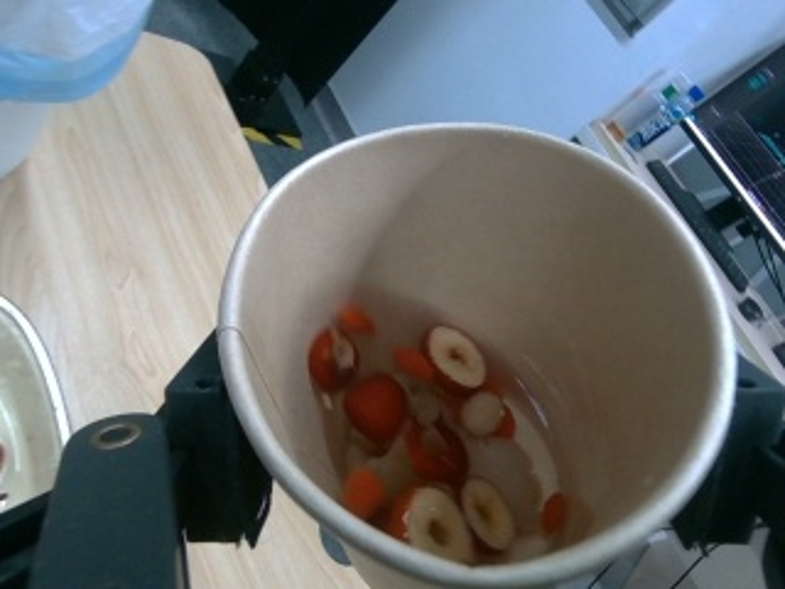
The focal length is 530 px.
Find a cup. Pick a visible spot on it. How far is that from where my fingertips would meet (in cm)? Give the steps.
Where the fingertips would meet: at (445, 335), depth ≈ 11.2 cm
Cup: at (474, 219), depth ≈ 11.6 cm
Forward = object depth - fingertip depth = 11.6 - 11.2 = 0.4 cm
Right of the fingertips ≈ 0.7 cm
Down from the fingertips ≈ -2.5 cm
Distance = √(forward² + right² + down²) = √(0.4² + 0.7² + (-2.5)²) = 2.6 cm
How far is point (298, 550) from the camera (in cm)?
38.3
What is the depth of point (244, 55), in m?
1.78
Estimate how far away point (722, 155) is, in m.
1.56
